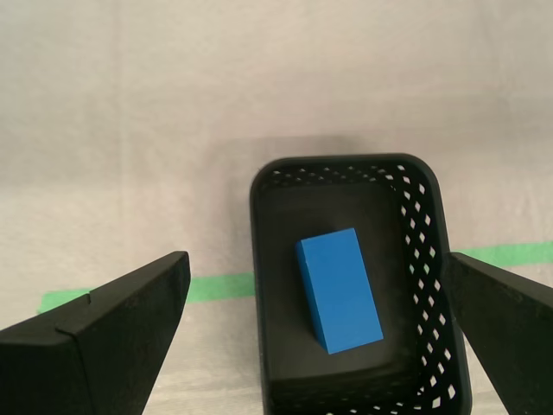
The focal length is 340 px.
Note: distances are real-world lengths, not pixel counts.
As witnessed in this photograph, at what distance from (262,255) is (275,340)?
68 mm

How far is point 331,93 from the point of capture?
30.7cm

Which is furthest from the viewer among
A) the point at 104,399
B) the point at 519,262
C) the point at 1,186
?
the point at 519,262

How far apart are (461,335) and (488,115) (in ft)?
0.704

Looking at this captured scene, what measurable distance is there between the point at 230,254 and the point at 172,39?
19.6 cm

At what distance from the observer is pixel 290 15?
31.4 cm

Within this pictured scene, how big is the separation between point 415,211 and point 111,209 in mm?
241

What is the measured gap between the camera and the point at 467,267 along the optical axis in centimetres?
9.3

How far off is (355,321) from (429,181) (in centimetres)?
11.3

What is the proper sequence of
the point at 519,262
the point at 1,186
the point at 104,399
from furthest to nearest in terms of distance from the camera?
1. the point at 519,262
2. the point at 1,186
3. the point at 104,399

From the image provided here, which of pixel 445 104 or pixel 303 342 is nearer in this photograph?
pixel 303 342

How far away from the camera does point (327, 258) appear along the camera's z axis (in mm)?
239

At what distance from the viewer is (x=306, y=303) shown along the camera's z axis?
27.5cm

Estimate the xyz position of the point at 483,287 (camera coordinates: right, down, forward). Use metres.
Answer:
(0.051, 0.020, 0.086)

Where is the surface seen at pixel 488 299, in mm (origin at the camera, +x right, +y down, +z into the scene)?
(52, 22, 84)

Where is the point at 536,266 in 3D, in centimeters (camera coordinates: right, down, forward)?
(22.9, 5.0, 30.4)

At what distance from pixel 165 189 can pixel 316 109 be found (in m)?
0.149

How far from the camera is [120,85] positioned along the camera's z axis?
285 mm

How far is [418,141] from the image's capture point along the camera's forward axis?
31.0cm

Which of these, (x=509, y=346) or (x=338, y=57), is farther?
(x=338, y=57)

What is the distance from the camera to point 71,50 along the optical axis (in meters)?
0.285

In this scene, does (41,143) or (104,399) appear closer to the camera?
(104,399)

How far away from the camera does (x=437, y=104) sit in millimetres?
319
